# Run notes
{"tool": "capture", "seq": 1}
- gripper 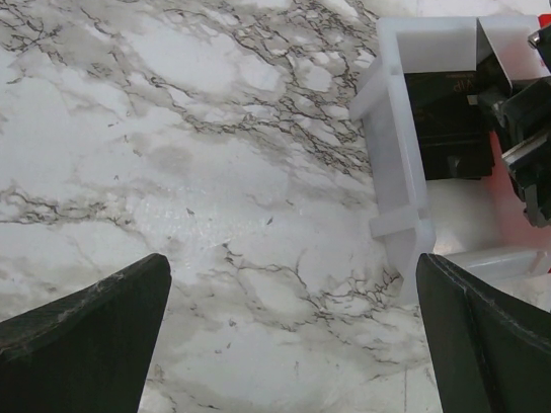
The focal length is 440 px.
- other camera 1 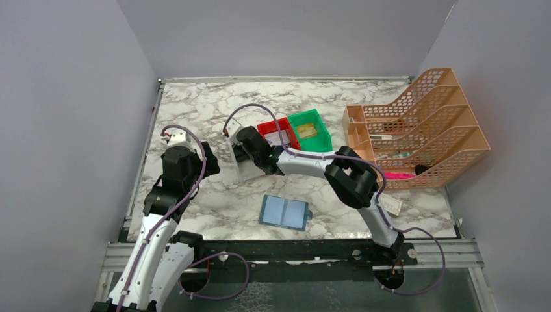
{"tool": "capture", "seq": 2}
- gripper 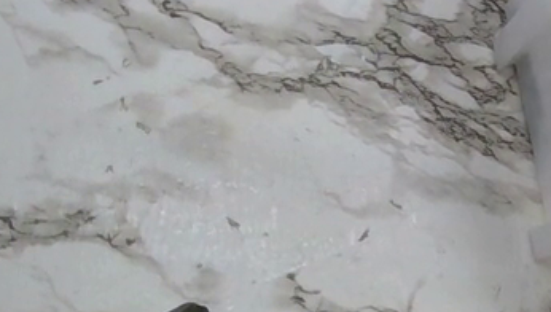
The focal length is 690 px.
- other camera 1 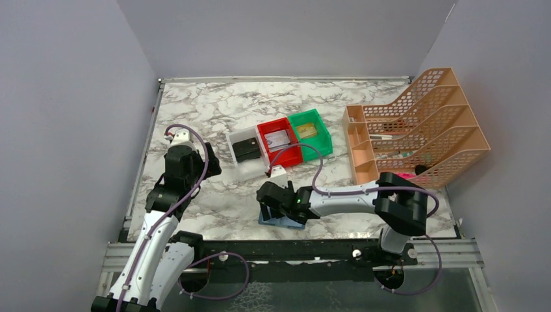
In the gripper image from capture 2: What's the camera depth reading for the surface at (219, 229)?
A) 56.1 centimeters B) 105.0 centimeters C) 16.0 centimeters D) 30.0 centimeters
D

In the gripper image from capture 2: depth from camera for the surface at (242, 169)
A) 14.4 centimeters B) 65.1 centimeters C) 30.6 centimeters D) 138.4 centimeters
C

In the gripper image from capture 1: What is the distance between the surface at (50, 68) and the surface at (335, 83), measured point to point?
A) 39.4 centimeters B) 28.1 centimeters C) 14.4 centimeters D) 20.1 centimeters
D

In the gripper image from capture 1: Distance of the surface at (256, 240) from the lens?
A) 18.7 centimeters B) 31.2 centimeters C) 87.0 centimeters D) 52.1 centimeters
B

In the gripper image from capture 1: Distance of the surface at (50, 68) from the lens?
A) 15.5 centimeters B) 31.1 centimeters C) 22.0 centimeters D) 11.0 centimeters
B

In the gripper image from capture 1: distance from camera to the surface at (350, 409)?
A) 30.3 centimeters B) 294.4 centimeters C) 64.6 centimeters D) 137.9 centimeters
A

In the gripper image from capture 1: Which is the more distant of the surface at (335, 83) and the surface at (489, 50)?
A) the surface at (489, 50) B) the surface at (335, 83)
B

